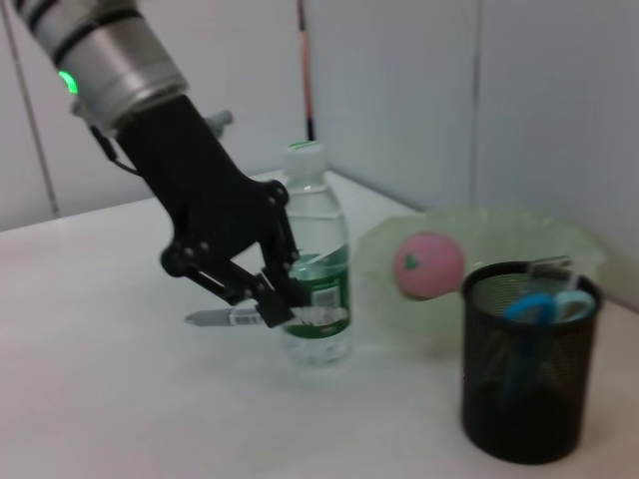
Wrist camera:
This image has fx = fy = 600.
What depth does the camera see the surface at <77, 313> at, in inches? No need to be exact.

24 inches, roughly.

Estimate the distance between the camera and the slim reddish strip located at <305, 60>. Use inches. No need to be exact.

Around 38 inches.

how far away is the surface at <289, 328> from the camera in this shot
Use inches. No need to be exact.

Around 19 inches.

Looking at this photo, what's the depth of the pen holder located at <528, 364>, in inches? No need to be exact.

The pen holder located at <528, 364> sits about 14 inches away.

